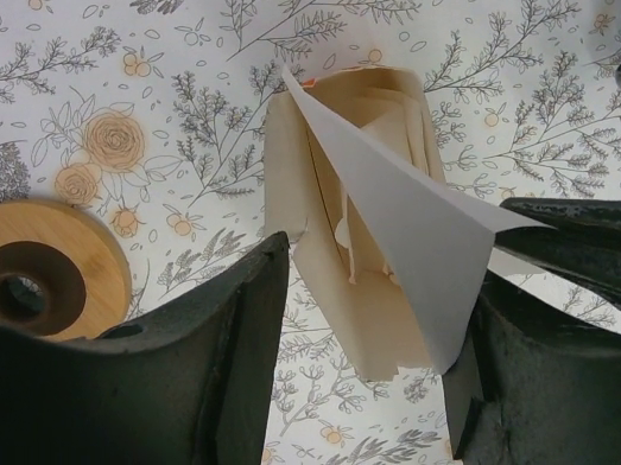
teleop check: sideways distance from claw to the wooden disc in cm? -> left 19.9
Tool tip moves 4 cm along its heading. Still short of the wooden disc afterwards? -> Yes.
